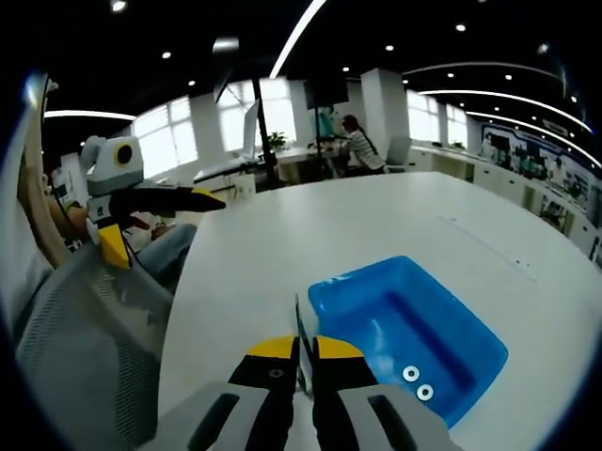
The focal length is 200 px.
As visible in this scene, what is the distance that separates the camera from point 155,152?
309.0 centimetres

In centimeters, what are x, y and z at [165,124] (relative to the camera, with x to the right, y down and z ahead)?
(-293.0, -247.8, 289.1)

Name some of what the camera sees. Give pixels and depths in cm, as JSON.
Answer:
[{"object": "blue plastic container", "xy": [376, 301], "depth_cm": 21.3}]

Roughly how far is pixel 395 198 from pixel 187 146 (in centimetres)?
431.4

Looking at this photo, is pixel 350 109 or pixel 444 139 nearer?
pixel 350 109

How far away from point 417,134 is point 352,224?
540.2 cm

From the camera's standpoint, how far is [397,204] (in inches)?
18.94

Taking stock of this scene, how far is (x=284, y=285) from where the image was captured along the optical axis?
0.264 metres

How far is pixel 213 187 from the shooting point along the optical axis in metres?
3.819

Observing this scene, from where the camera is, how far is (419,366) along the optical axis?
5.28 inches

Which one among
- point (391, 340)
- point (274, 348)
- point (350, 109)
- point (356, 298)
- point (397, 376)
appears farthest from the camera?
point (350, 109)

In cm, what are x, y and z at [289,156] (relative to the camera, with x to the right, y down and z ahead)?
(-14.6, -87.9, 192.3)

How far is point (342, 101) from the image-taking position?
1.369 meters

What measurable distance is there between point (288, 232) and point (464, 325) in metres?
0.341

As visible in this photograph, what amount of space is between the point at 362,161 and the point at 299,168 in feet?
3.369

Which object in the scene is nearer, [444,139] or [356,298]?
[356,298]

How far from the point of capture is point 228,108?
321.8cm

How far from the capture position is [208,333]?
197mm
